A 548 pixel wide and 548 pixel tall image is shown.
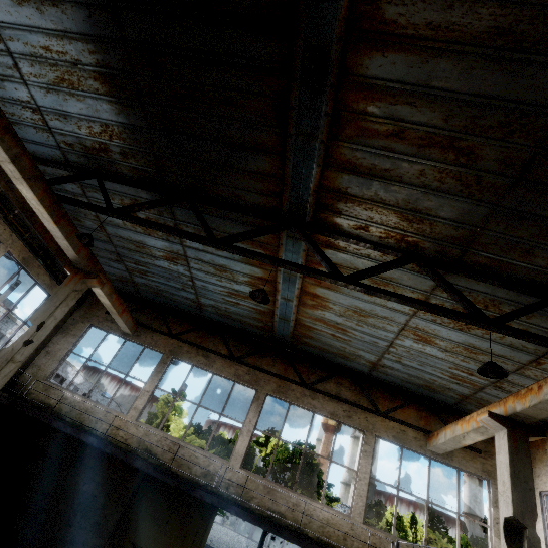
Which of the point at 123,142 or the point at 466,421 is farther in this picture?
the point at 466,421

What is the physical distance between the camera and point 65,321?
44.9 ft

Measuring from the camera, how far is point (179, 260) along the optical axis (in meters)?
11.1

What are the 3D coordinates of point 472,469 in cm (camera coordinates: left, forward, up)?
(-659, 1113, -650)

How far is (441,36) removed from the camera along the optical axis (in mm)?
4369

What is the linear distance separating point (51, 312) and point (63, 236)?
2231 mm

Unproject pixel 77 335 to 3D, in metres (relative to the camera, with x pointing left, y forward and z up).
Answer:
(8.32, 13.37, -2.58)

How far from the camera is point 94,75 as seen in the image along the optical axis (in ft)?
21.4

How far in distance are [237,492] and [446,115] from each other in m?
11.5

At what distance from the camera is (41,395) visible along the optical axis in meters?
11.9

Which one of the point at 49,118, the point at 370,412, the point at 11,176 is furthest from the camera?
the point at 370,412

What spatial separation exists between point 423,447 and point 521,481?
4.65 metres

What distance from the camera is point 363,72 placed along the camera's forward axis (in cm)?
501

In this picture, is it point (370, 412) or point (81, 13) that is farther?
point (370, 412)

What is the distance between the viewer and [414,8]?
4242mm

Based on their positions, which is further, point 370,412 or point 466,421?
point 370,412

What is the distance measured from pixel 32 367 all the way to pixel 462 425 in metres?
15.3

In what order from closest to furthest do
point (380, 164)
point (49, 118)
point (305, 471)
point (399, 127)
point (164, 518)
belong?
1. point (399, 127)
2. point (380, 164)
3. point (49, 118)
4. point (164, 518)
5. point (305, 471)

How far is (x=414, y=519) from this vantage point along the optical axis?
18.7 m

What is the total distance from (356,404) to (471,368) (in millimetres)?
4117

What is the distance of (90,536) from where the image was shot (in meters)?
9.59

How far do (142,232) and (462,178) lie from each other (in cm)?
901

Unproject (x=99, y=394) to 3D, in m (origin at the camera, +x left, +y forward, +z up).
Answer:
(31.18, 56.46, -21.36)
